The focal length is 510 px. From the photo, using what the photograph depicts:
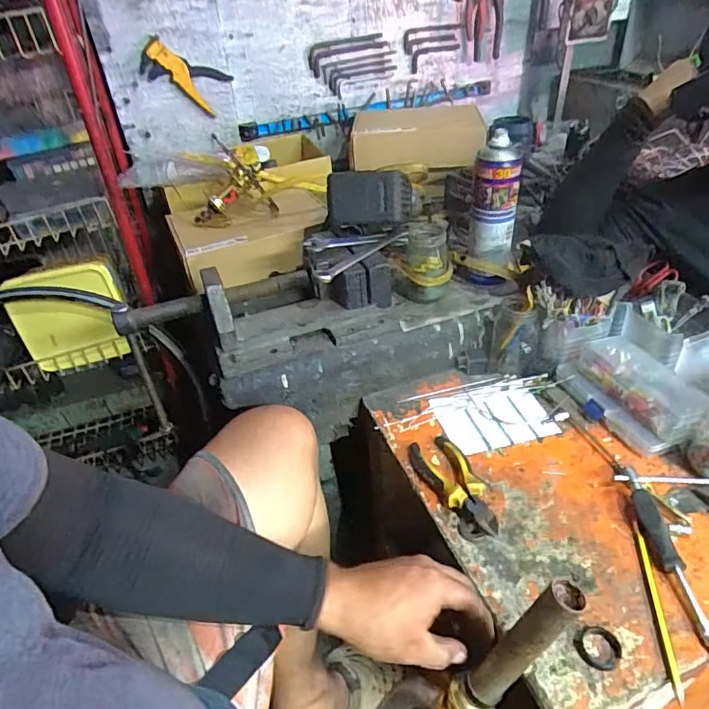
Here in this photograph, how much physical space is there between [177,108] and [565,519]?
1040mm

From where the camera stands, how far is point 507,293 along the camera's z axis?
0.787m

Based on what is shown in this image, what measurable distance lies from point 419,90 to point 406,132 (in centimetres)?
29.0

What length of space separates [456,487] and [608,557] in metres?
0.164

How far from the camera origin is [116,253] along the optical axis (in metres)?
1.246

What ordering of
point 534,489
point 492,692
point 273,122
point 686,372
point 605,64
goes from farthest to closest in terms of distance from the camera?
1. point 605,64
2. point 273,122
3. point 686,372
4. point 534,489
5. point 492,692

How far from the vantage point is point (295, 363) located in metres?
0.690

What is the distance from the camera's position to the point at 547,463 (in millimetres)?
620

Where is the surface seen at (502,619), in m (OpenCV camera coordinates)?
(0.138, 0.248, 0.480)

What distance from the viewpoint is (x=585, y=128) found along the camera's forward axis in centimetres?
120.6

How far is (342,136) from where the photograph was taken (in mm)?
1208

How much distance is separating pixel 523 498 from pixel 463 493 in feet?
0.253

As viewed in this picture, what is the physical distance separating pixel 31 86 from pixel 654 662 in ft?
4.345

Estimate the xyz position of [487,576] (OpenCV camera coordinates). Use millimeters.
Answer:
(134, 223, 513)

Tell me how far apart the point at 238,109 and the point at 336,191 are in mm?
508

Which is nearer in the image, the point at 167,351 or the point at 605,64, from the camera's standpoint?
the point at 167,351

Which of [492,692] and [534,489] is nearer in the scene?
[492,692]

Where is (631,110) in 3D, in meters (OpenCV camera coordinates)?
(0.387, -0.342, 0.714)

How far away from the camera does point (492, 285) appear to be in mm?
806

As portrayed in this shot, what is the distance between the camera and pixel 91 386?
49.99 inches

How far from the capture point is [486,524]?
531 millimetres

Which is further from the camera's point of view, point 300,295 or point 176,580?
point 300,295

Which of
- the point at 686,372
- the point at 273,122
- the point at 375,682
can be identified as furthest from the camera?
the point at 273,122
